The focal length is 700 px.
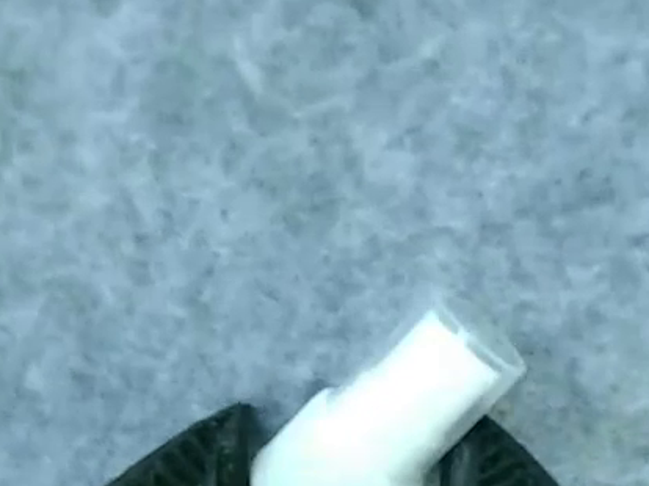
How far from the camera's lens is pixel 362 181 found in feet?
0.34

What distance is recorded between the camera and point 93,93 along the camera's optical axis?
102 mm

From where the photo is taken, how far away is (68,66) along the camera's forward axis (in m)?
0.10

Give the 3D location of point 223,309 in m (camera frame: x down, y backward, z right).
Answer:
(0.011, -0.112, -0.016)

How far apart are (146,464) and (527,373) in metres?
0.06

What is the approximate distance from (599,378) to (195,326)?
0.07 metres

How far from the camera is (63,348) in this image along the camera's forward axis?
11.5 centimetres

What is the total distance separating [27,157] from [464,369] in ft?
0.23

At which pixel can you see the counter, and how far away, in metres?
[99, 154], 0.105 metres

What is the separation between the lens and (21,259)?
0.11 meters

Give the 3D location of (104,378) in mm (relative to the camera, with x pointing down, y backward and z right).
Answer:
(23, -116, -37)

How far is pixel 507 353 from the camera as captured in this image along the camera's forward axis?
4.09 inches

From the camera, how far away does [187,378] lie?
0.380 feet

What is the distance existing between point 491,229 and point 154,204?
0.05 metres

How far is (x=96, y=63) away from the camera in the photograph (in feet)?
0.33
